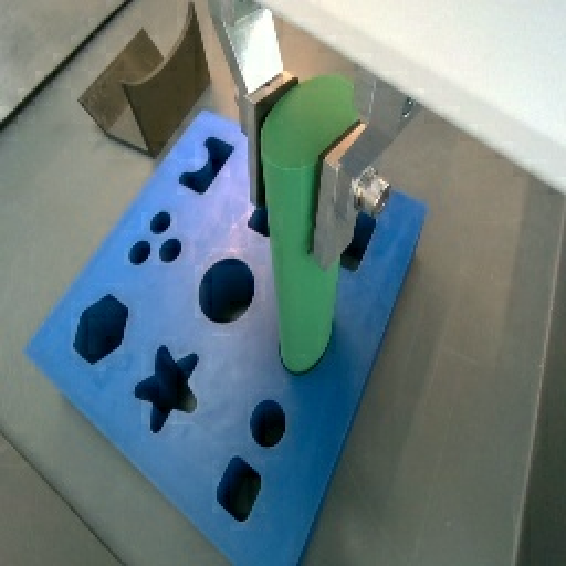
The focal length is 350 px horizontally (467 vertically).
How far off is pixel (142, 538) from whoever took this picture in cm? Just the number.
24.4
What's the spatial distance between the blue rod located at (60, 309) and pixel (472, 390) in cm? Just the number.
no blue rod visible
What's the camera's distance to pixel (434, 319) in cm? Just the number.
28.3
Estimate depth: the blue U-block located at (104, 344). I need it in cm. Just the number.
no blue U-block in view
